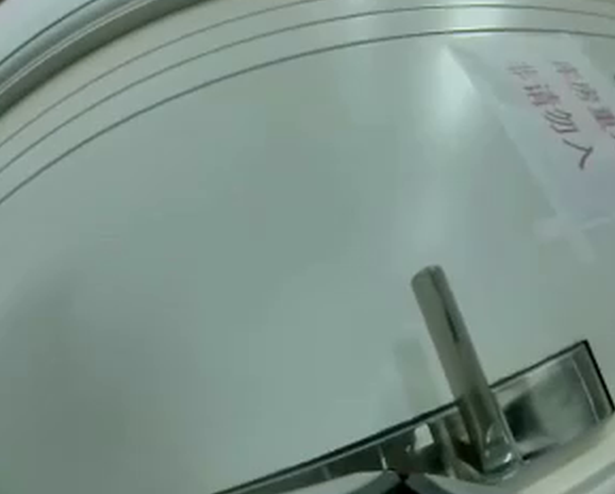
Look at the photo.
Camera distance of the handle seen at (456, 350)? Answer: 0.156 meters
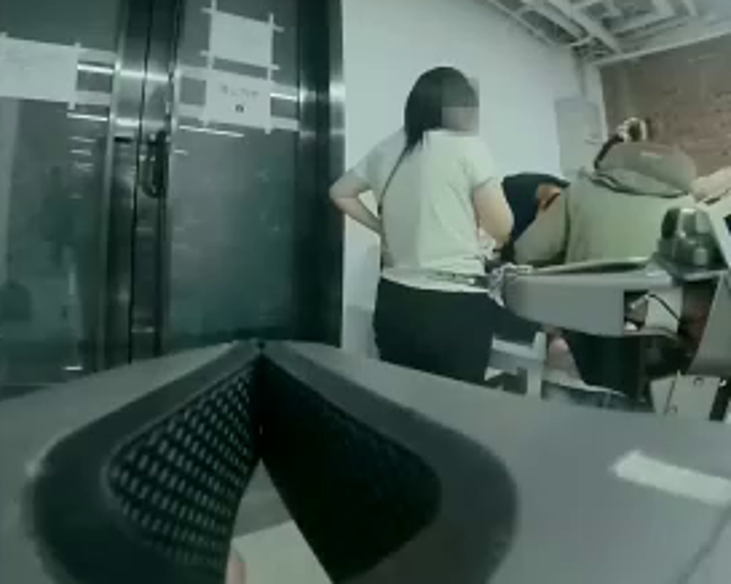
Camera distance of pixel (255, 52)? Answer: 1.484 meters
